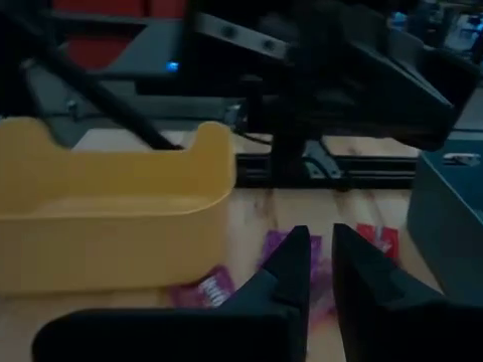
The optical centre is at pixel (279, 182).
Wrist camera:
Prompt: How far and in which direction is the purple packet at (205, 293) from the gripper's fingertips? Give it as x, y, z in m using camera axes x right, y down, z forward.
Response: (-0.087, 0.094, 0.220)

